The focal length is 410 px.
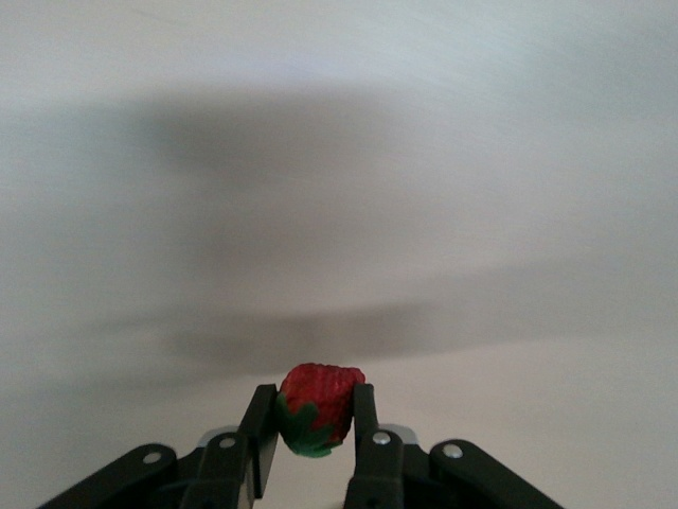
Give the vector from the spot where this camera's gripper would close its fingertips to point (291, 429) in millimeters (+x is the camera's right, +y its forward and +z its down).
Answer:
(-7, -22, 1)

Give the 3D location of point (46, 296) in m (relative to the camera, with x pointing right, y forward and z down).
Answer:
(-0.142, 0.196, 0.019)

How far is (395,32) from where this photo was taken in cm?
15.6

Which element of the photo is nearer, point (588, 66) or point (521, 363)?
point (588, 66)

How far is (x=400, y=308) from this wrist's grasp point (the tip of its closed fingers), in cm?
6.4

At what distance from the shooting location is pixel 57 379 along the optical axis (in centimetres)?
21.4

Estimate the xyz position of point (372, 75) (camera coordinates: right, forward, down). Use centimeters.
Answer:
(1.2, 16.2, -7.1)

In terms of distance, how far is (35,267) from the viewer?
0.190 meters

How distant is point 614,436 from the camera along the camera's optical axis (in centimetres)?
23.2

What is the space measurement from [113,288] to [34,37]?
107 mm

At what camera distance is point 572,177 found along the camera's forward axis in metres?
0.175

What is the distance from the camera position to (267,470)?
13.6 cm

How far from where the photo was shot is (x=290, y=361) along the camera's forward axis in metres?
0.211

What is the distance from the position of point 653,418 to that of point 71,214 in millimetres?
317

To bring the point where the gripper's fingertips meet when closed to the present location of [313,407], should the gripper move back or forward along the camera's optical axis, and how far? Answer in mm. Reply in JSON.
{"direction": "back", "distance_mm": 22}

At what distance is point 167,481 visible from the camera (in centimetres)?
10.6

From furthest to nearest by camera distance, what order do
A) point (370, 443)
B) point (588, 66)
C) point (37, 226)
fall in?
point (37, 226)
point (588, 66)
point (370, 443)

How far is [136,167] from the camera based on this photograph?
173 mm

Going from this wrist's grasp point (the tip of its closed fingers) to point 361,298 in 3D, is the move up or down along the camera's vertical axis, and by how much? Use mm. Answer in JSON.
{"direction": "up", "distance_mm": 39}

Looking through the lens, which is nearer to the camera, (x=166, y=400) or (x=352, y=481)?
(x=352, y=481)

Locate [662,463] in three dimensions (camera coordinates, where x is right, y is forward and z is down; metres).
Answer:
(0.188, 0.238, 0.122)

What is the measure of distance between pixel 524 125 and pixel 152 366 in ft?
0.695

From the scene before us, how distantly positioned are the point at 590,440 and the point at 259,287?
206mm

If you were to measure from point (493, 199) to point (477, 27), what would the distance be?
0.228ft

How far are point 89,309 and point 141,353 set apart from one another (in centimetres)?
3.3

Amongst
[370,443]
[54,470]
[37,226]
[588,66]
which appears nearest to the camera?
[370,443]

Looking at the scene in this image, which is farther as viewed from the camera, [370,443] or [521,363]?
[521,363]
